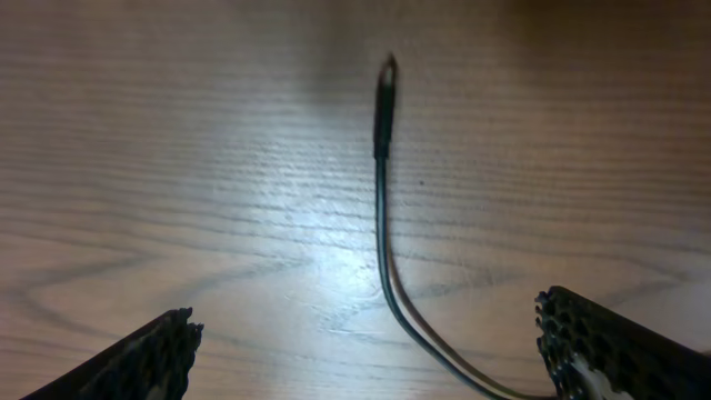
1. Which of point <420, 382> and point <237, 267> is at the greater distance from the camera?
point <420, 382>
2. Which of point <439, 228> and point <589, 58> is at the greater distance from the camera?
point <439, 228>
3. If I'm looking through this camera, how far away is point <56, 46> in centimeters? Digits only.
14.8
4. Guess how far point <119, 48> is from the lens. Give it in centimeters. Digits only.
14.7
